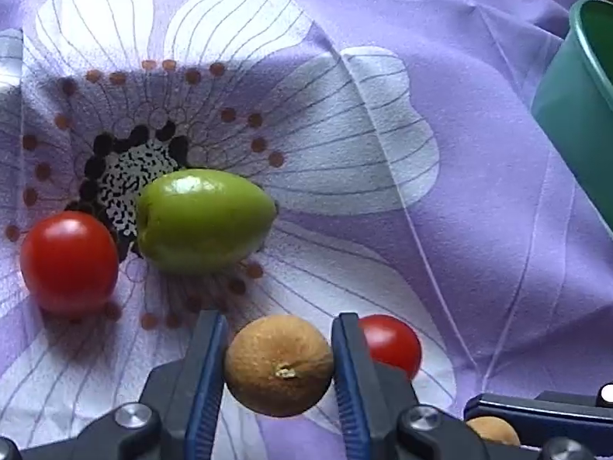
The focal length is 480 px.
Is it the brown fruit at column 281, row 364 or the green mango that's farther from the camera?
Answer:
the green mango
Quick check: the green mango wider than 3 centimetres? Reply YES or NO.
Answer:
YES
